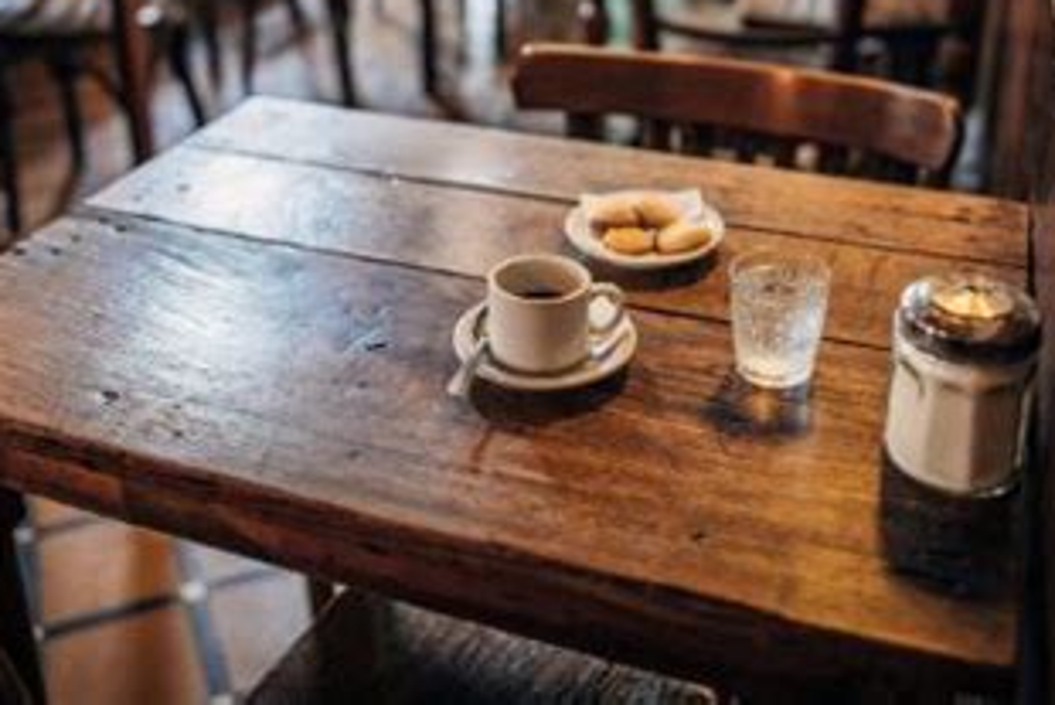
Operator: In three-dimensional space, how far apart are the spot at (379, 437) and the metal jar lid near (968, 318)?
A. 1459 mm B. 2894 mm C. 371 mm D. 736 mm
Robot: C
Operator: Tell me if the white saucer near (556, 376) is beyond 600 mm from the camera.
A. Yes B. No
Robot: A
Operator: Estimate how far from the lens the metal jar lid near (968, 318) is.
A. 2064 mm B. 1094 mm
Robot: B
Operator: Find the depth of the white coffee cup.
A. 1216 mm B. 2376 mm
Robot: A
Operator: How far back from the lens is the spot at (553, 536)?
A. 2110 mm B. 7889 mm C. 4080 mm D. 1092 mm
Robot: D
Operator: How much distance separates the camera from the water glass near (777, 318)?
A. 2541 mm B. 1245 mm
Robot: B
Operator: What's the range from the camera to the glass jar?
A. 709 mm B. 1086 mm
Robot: B
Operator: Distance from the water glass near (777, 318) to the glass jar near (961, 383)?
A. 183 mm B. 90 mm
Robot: A
